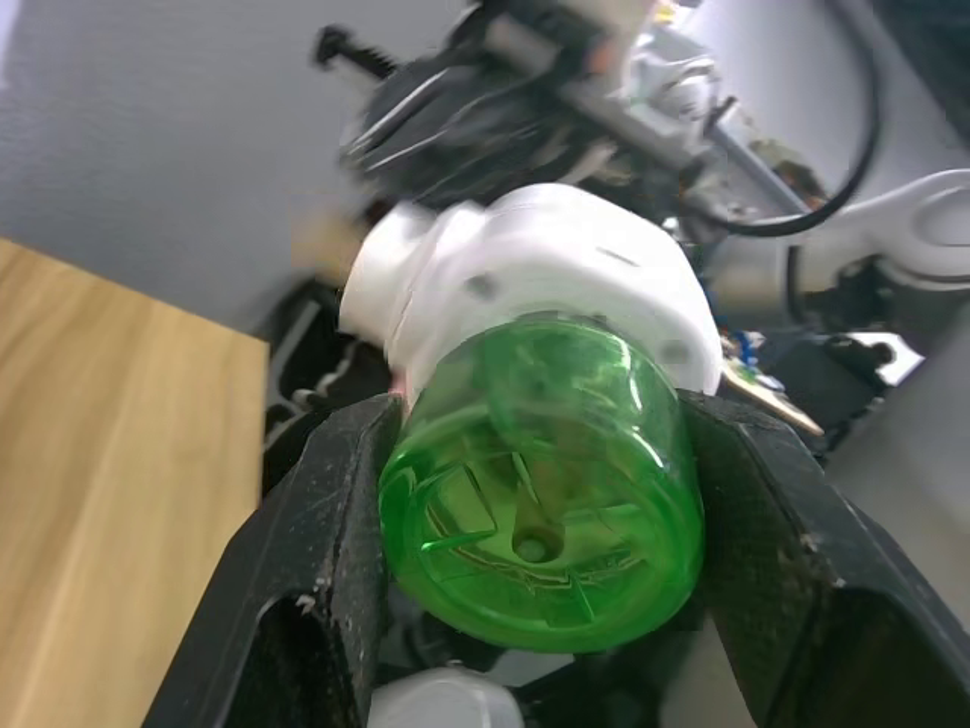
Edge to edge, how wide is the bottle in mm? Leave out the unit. 42
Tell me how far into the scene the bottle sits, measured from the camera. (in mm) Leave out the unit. 77
